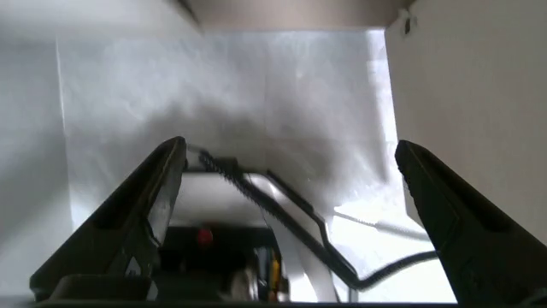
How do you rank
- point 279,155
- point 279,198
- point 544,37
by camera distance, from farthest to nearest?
point 279,155, point 279,198, point 544,37

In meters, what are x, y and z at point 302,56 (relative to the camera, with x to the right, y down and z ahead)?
(0.069, -0.225, 0.643)

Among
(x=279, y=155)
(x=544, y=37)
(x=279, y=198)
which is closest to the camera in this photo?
(x=544, y=37)

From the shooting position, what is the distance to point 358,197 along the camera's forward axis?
71.7cm

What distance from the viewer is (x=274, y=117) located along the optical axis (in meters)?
0.678

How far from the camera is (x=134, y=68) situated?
676 mm

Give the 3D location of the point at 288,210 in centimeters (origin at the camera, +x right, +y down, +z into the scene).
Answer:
(2.9, 10.3, 50.4)

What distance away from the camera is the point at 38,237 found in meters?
0.706

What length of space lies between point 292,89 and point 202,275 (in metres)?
0.437

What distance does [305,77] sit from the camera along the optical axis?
65.2 centimetres

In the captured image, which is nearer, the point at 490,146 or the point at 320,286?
the point at 490,146

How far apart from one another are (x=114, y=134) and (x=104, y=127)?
0.029 m

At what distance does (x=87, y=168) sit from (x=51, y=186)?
3.98 inches

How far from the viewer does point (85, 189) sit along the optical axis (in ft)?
2.499

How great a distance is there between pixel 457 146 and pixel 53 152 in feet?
2.958

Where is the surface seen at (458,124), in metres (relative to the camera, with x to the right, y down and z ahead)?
(0.253, -0.040, 0.375)

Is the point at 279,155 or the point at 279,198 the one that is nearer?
the point at 279,198

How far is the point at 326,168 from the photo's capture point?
0.705 meters

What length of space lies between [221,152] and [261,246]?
0.984ft

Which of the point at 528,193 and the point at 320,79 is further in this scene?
the point at 320,79

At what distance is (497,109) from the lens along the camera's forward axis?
30.4 cm

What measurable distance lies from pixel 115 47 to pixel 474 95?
733 mm

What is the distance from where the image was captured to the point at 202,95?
67.8 centimetres
